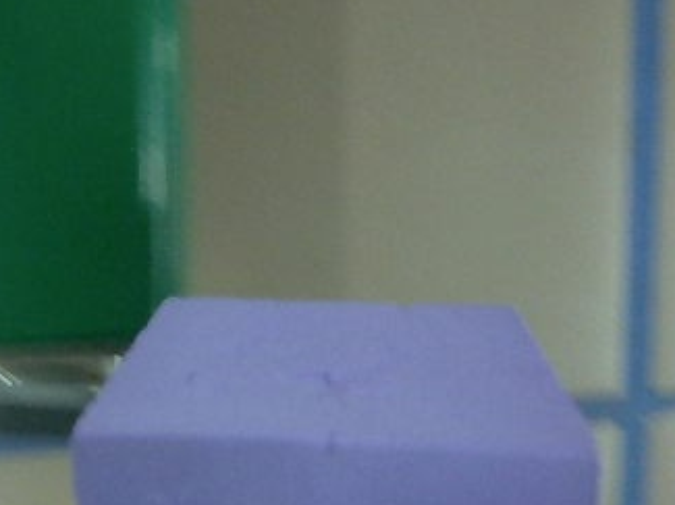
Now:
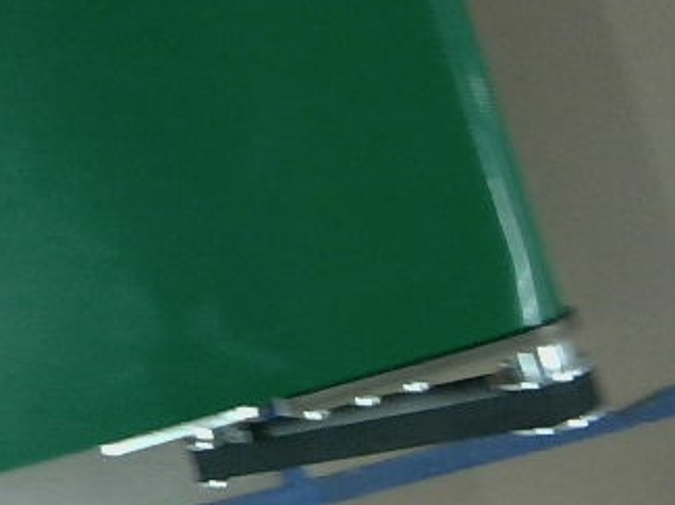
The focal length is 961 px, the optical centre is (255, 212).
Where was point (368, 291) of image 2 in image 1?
out of view
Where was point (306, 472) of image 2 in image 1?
out of view
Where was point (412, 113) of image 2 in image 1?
[72, 67]
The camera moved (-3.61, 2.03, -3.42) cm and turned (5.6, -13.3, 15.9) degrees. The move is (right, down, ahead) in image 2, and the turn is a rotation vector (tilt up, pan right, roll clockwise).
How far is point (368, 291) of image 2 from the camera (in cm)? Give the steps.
Match in image 1: out of view, so can't triangulate
Depth by eye: about 25.4 cm
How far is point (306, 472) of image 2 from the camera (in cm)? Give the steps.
Match in image 1: out of view, so can't triangulate
Depth by eye: about 33.4 cm
